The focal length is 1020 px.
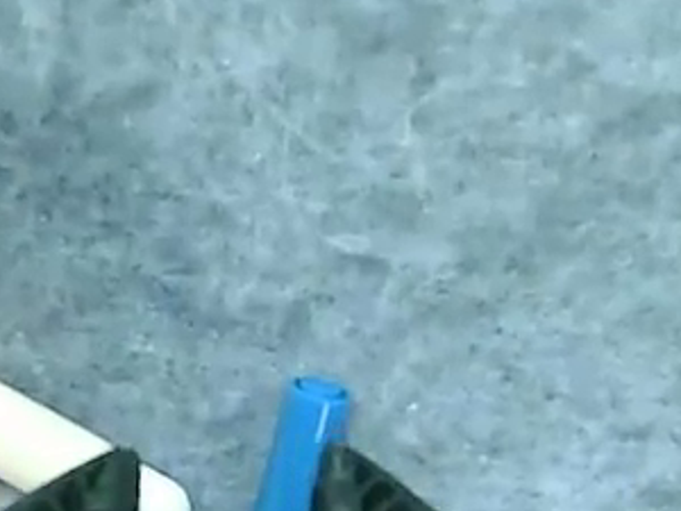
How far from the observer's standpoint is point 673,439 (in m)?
0.152

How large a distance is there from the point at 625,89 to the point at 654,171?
0.012m

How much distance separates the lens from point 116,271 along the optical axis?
0.144m

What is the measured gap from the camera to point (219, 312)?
146 mm

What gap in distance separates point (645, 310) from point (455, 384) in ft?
0.090

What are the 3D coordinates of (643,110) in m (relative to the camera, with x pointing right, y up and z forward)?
(0.039, 0.019, 0.141)

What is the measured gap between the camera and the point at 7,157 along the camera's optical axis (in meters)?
0.140

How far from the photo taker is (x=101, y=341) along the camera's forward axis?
14.6cm

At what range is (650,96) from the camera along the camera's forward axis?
140 mm

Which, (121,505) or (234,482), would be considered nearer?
(121,505)

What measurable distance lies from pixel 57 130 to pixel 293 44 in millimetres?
35

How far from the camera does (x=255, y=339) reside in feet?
0.481

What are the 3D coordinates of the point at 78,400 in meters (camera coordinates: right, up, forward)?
(-0.039, -0.022, 0.148)

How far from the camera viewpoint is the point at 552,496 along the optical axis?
153 millimetres

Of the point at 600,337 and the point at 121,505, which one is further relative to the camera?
the point at 600,337

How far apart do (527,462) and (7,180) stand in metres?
0.085
